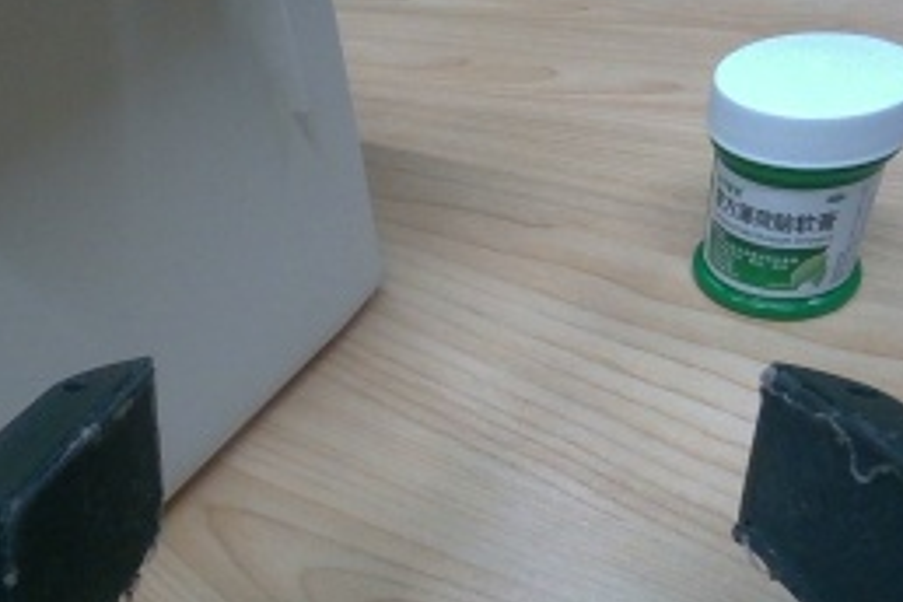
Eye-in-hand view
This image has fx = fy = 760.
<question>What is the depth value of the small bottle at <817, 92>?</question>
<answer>Somewhere near 0.157 m.</answer>
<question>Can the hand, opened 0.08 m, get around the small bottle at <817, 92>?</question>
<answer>yes</answer>
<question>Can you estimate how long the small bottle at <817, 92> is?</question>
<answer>Roughly 0.064 m.</answer>
